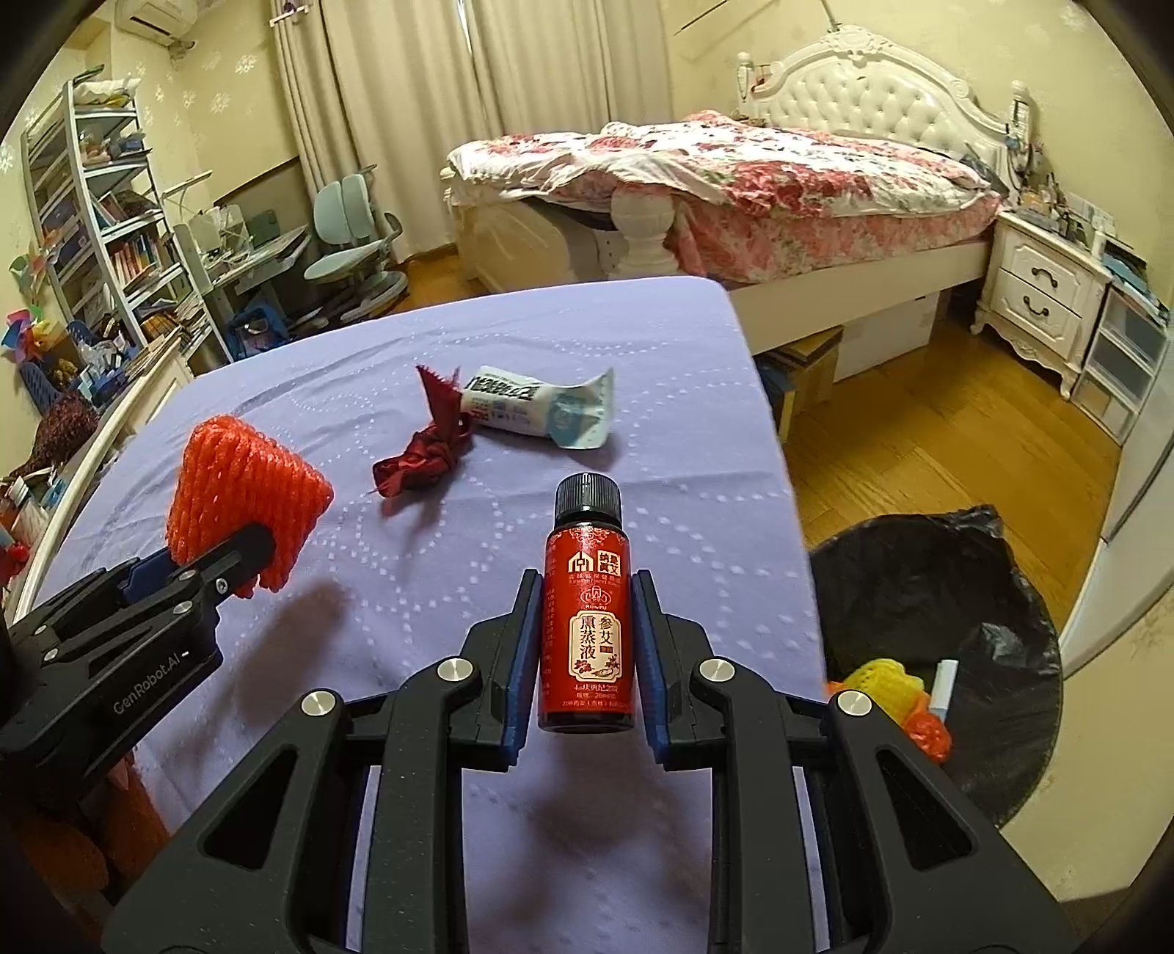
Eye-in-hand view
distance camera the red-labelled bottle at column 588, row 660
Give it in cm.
Around 9.6 centimeters.
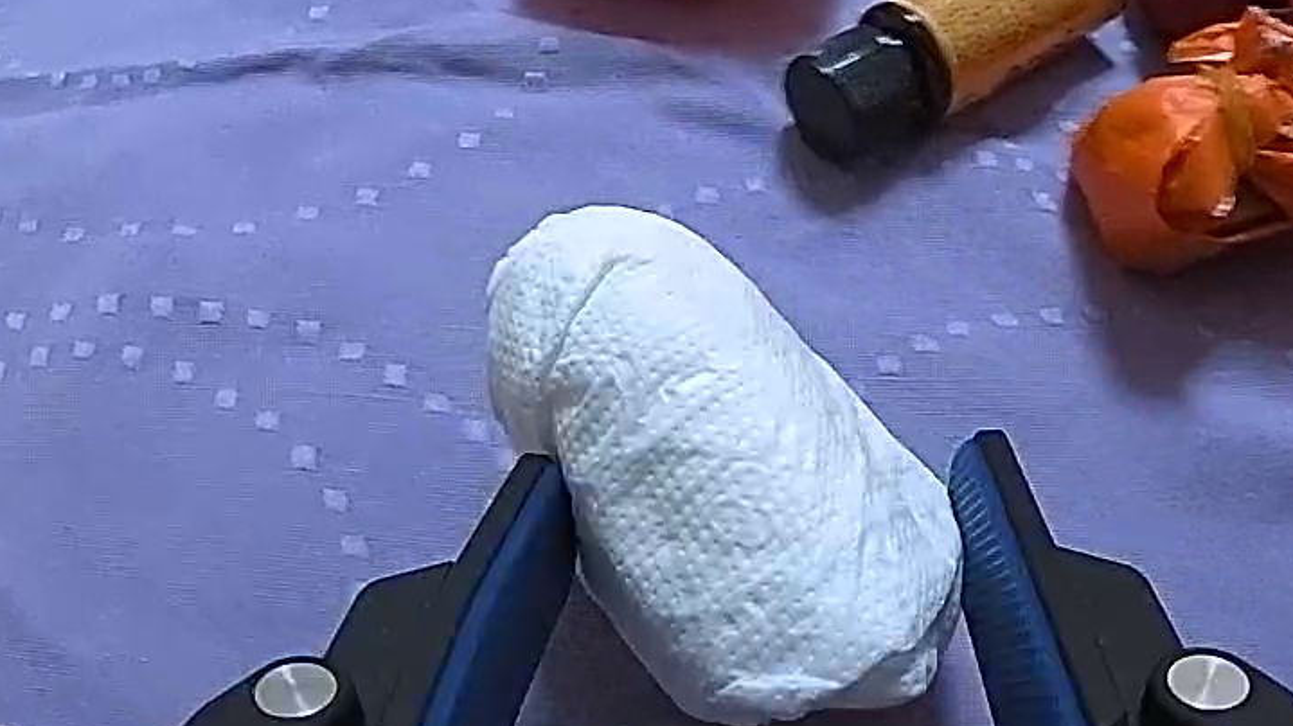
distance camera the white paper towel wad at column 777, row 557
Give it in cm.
Around 10.0 centimeters.
